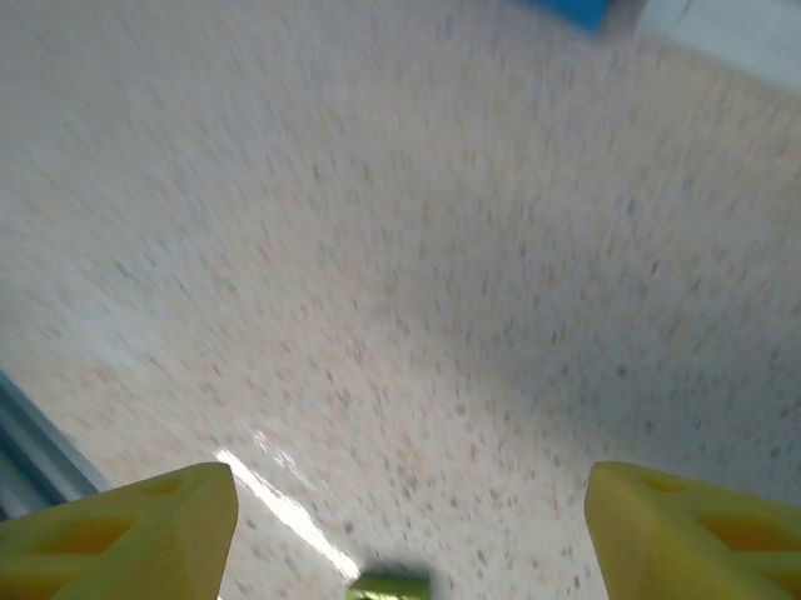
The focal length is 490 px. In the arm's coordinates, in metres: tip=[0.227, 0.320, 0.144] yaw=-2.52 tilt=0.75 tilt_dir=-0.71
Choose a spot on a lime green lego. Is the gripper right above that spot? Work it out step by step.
Lime green lego: pixel (379, 581)
Where the gripper would land: (471, 458)
Gap right in the picture ~ -0.040 m
Gap up in the picture ~ -0.050 m
Picture right, in the arm's axes = (cos(yaw), sin(yaw)) = (cos(-2.52), sin(-2.52)) = (-0.813, -0.582)
Picture up, in the arm's axes = (-sin(yaw), cos(yaw)) = (0.582, -0.813)
Move = gap right * picture right + gap up * picture up = -0.040 * (-0.813, -0.582) + (-0.050) * (0.582, -0.813) = (0.003, 0.064) m
New position = tip + move = (0.227, 0.320) + (0.003, 0.064) = (0.230, 0.384) m
Length of the move = sqrt(0.003**2 + 0.064**2) = 0.064 m
Lined up (within 0.02 m)? 0.064 >= 0.02, so no
